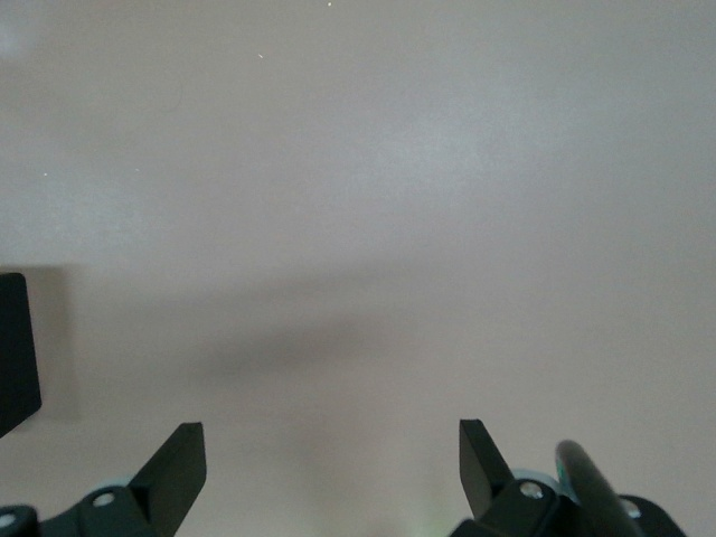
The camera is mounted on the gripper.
Input: Which of these is closer to the viewer: the surface at (565,52) or the surface at (150,451)?
Output: The surface at (565,52).
Input: Find the distance between the surface at (412,507) and the camera. A rough figure will do.
Output: 675 millimetres.
Input: How far apart are the surface at (150,451) and the surface at (565,52) in real space, point to point? A rough figure will do.
Output: 847 millimetres.
